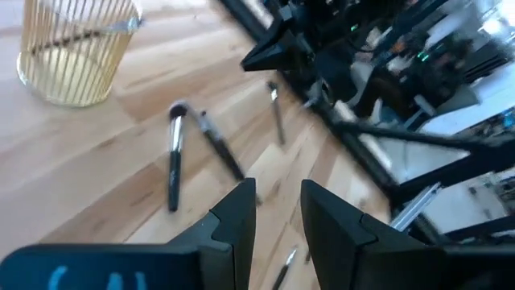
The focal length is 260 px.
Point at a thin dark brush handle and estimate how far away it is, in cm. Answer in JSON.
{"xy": [174, 180], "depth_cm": 28.0}
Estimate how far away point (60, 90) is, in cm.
24.6
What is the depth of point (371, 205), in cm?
55.2
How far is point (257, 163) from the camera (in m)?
0.392
